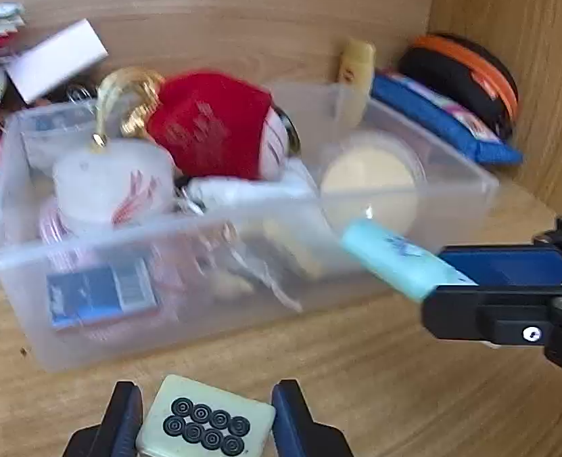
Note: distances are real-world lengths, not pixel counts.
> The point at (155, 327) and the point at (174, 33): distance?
~30.4 centimeters
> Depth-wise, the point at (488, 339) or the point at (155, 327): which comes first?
The point at (488, 339) sits closer.
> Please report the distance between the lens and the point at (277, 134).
That's 22.5 centimeters.
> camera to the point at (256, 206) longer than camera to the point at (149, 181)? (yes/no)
No.
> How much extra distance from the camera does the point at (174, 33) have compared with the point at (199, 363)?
It's 18.1 centimeters deeper.
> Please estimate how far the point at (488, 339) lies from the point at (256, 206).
Approximately 9.5 centimeters.
